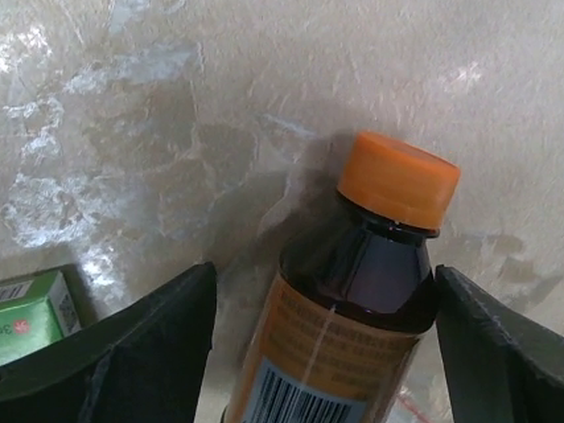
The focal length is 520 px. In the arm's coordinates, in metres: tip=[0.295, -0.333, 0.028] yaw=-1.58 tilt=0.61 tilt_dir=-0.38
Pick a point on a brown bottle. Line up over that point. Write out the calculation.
Brown bottle: pixel (350, 307)
Where the gripper would land: (323, 274)
Error right in the picture ≈ 0.001 m
Error up in the picture ≈ 0.004 m
Picture right, in the arm's axes = (cos(yaw), sin(yaw)) = (cos(-1.58), sin(-1.58)) = (-0.009, -1.000)
Picture up, in the arm's axes = (-sin(yaw), cos(yaw)) = (1.000, -0.009)
Move = error right × picture right + error up × picture up = 0.001 × (-0.009, -1.000) + 0.004 × (1.000, -0.009) = (0.004, -0.001) m
New position = tip + move = (0.295, -0.333) + (0.004, -0.001) = (0.299, -0.334) m
Distance to move = √(0.004² + (-0.001)²) = 0.004 m
Already lined up (within 0.02 m)? 0.004 < 0.02, so yes
